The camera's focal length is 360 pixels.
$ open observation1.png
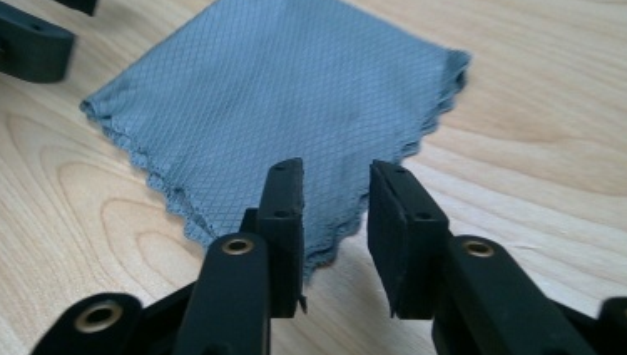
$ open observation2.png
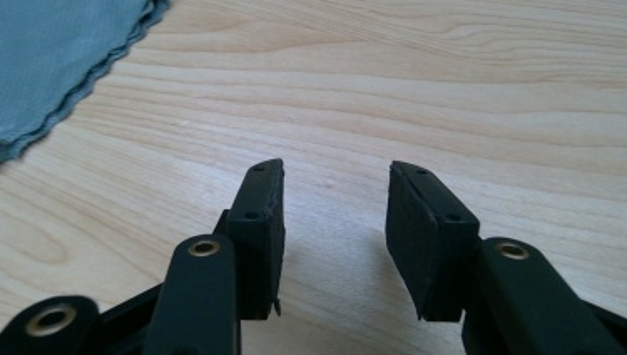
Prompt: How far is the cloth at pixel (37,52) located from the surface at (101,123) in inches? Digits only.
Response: 2.4

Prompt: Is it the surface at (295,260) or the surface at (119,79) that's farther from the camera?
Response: surface at (119,79)

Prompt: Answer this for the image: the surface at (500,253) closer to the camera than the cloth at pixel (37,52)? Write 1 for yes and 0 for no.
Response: 1

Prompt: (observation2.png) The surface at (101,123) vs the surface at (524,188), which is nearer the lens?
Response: surface at (524,188)

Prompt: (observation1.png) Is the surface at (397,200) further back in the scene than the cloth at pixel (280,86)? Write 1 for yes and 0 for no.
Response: 0

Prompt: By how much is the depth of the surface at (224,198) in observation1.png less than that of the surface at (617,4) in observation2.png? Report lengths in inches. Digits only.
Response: 1.6

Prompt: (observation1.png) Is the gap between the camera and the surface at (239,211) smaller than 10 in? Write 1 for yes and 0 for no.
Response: 1

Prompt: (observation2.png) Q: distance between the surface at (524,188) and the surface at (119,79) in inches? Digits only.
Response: 6.7

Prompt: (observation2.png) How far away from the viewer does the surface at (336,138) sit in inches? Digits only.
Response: 5.5

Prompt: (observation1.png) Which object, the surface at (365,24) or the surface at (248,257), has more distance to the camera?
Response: surface at (365,24)

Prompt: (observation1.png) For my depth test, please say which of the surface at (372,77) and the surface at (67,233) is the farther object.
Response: surface at (372,77)

